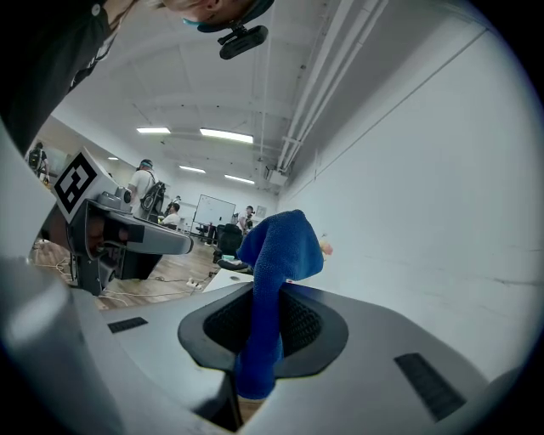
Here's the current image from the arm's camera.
Depth-wise, which is further back, point (177, 125) or point (318, 216)?
=> Point (177, 125), by depth.
Depth-wise, which is further back, point (258, 130) or point (223, 303)?
=> Point (258, 130), by depth.
Depth-wise, which is further back, point (249, 109) or point (266, 148)?
=> Point (266, 148), by depth.
Compute the depth of point (307, 202) in camera coordinates.
=> Maybe 2.34 metres.
What distance separates point (258, 130) from point (249, 109)?
=> 0.61 metres
